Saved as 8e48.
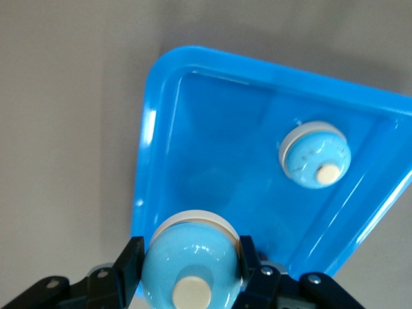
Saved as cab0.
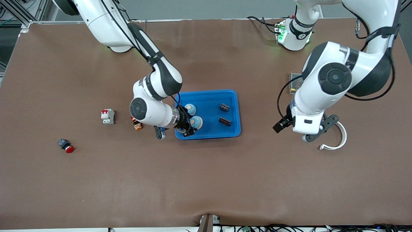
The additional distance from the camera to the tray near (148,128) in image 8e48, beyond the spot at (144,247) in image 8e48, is 45 mm.
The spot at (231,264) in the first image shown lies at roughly 136 mm from the camera.
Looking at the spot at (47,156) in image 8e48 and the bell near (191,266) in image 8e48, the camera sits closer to the bell near (191,266) in image 8e48.
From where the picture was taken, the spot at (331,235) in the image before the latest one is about 307 mm away.
